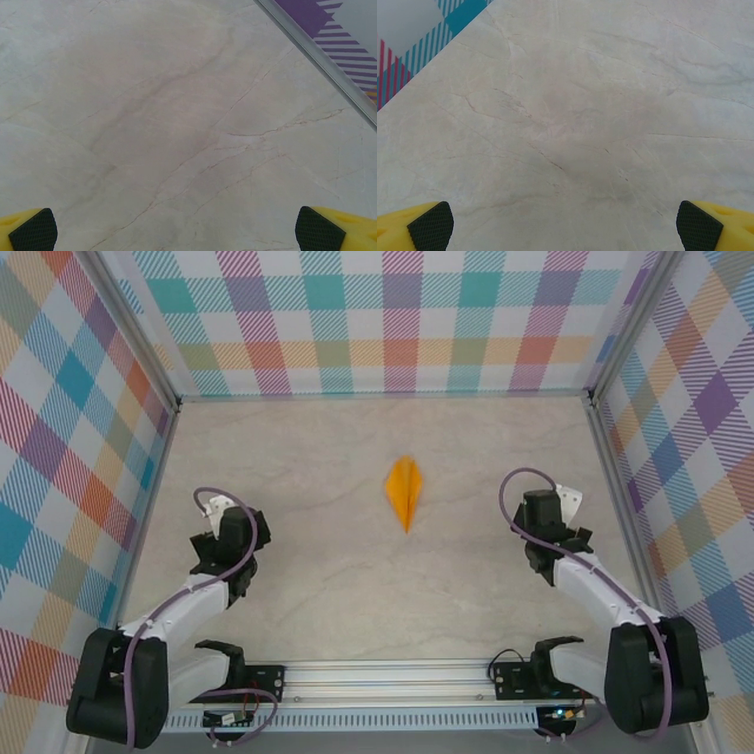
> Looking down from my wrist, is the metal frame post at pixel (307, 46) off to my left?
no
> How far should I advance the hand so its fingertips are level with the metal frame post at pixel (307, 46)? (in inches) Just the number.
7.5
